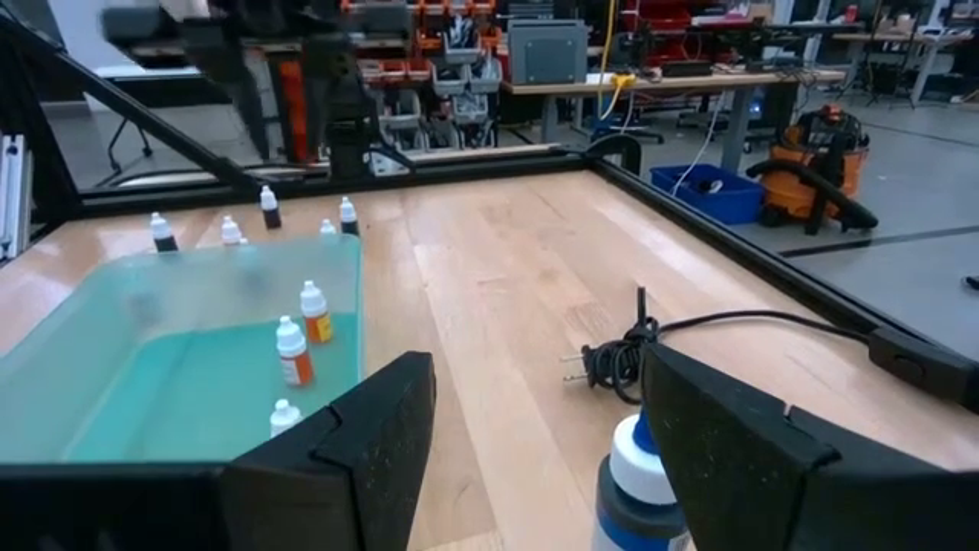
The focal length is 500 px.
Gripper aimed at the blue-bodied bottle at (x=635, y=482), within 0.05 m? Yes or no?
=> No
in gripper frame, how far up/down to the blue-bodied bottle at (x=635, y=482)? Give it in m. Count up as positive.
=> -0.062
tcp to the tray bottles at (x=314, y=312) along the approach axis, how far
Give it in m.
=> 0.246
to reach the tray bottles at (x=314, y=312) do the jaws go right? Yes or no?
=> No
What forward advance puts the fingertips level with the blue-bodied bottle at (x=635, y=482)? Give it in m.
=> 0.030
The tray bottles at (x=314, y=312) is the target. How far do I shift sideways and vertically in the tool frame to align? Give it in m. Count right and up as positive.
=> (-0.147, -0.101)
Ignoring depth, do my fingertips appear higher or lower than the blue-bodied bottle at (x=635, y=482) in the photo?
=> Higher
